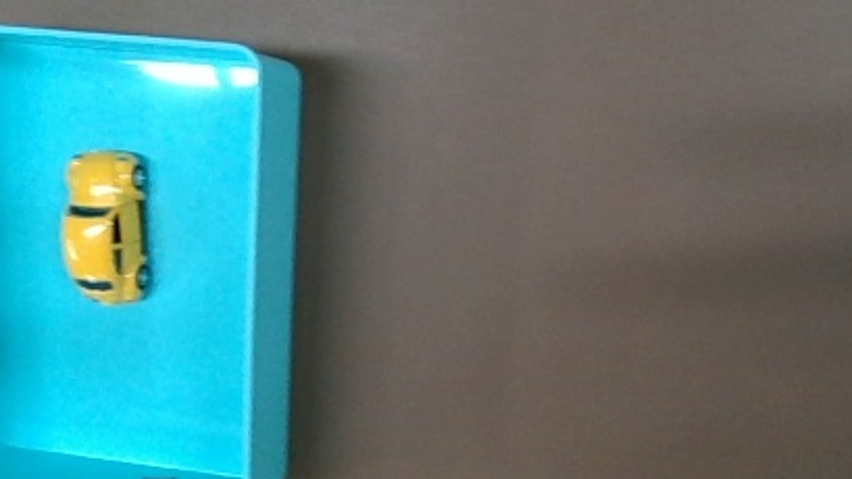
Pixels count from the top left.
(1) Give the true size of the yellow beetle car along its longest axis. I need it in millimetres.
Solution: 102 mm
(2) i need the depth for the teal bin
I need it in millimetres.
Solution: 596 mm
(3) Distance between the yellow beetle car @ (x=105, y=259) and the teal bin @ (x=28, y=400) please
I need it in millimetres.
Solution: 154 mm
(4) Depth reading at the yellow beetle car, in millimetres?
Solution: 531 mm
